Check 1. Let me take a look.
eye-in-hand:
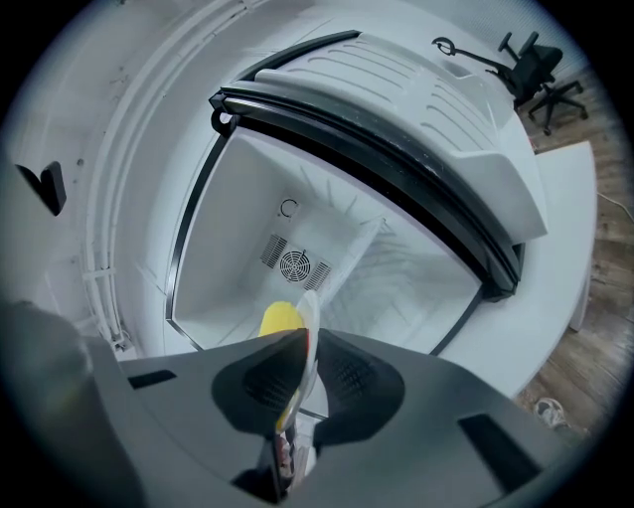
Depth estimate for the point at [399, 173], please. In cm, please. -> 11.3
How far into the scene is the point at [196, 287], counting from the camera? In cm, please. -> 25.1
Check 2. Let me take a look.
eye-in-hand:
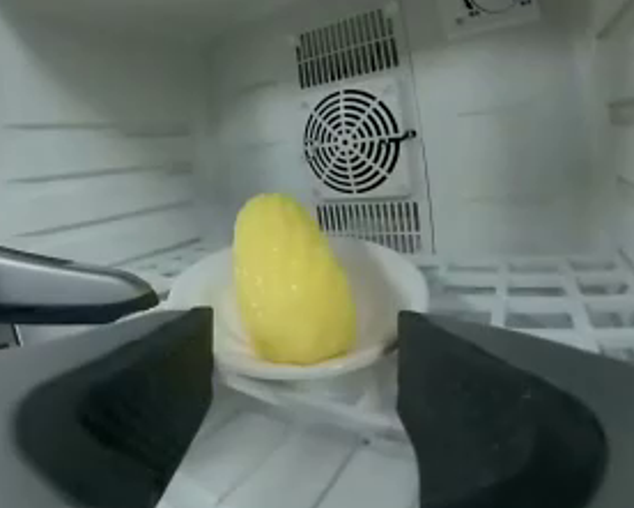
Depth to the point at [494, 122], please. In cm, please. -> 20.6
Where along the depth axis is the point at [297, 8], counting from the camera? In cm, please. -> 24.3
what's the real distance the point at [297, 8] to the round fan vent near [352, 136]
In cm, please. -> 12.6
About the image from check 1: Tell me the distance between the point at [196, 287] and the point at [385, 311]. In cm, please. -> 43.2
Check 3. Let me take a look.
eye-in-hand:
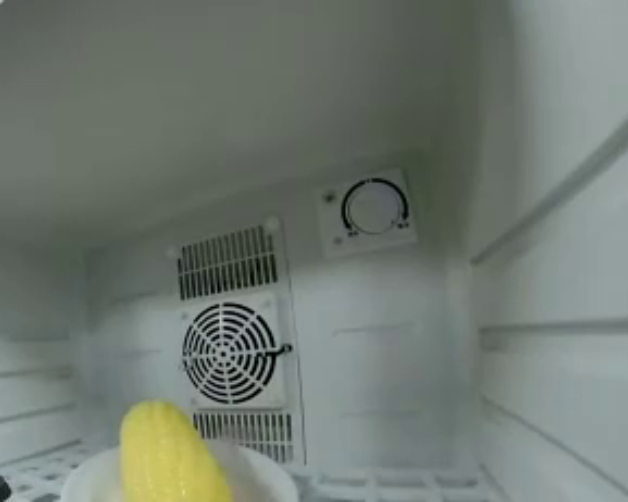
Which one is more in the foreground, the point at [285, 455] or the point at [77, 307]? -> point at [285, 455]
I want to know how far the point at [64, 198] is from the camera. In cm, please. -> 21.8
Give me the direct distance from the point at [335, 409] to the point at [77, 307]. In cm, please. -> 27.2
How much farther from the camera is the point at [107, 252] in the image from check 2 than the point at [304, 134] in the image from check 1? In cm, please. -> 14.7
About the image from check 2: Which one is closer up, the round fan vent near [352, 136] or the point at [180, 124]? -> round fan vent near [352, 136]
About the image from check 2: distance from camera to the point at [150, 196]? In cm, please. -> 30.1
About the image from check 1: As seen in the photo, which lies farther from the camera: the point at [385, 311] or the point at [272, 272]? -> point at [272, 272]
